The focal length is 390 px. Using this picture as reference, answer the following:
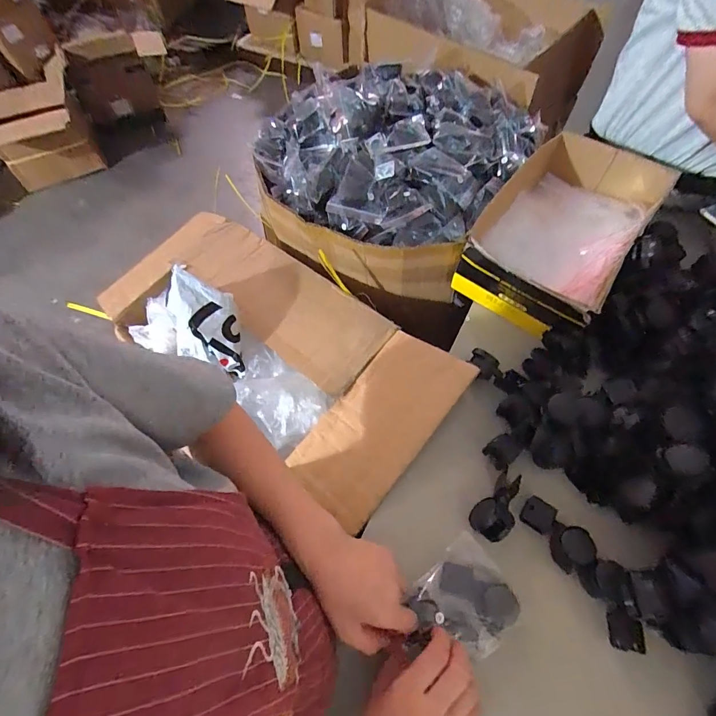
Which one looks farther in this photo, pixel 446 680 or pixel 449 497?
pixel 449 497

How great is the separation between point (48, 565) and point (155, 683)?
7.5 centimetres

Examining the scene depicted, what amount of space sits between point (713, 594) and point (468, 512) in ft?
0.795

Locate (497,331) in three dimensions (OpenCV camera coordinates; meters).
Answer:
(0.222, -0.042, 0.617)

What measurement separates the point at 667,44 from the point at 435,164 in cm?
38.4

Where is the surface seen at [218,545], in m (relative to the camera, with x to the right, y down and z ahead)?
(-0.086, 0.116, 0.238)

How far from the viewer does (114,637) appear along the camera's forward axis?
0.175 meters

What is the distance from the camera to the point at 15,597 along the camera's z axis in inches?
6.04

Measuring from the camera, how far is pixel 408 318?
2.592 ft

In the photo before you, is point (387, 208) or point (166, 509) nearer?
point (166, 509)

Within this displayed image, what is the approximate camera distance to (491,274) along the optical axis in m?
0.580

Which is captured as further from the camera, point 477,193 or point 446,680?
point 477,193

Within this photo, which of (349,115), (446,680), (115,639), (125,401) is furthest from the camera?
(349,115)

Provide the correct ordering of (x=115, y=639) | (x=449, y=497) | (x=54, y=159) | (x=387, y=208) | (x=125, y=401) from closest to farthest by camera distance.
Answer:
(x=115, y=639), (x=125, y=401), (x=449, y=497), (x=387, y=208), (x=54, y=159)

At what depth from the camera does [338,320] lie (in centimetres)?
67.1

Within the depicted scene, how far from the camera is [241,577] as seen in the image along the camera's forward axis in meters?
0.249

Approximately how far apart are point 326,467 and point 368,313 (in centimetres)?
27.1

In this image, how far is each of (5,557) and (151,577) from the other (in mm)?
64

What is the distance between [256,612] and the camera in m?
0.253

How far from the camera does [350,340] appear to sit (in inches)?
25.61

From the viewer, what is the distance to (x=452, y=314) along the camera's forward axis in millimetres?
769

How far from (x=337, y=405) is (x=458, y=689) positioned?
0.367 meters

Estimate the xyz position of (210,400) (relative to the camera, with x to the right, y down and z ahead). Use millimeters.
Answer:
(-132, 38, 346)
